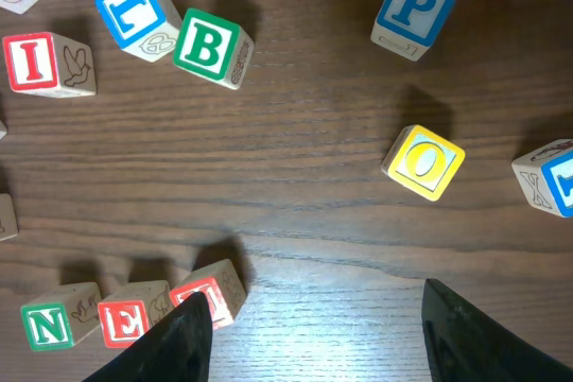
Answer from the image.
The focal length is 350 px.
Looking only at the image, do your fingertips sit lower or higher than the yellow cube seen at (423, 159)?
lower
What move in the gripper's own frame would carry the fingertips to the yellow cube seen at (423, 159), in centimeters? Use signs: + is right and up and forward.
[+5.9, +1.3, +9.3]
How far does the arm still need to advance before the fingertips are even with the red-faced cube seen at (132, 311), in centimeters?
8.1
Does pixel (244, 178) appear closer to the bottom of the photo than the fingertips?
no
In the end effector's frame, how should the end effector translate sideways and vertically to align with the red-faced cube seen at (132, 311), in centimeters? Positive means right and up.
[-10.3, -7.8]
